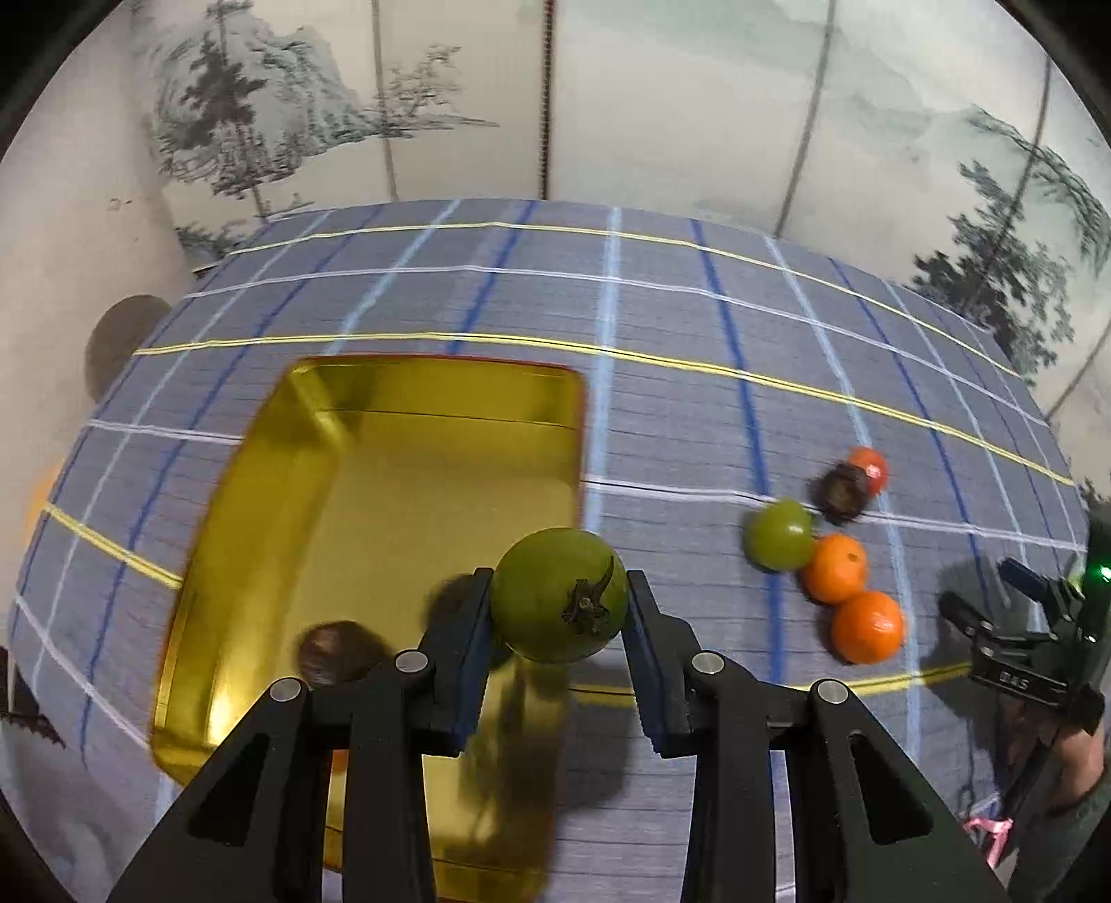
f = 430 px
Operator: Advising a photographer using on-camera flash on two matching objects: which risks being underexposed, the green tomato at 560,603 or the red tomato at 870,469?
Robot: The red tomato
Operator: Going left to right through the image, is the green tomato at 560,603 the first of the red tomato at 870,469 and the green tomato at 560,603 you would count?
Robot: Yes
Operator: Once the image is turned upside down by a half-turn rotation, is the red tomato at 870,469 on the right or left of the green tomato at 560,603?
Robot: Left
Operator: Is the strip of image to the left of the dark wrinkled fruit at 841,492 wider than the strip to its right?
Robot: Yes
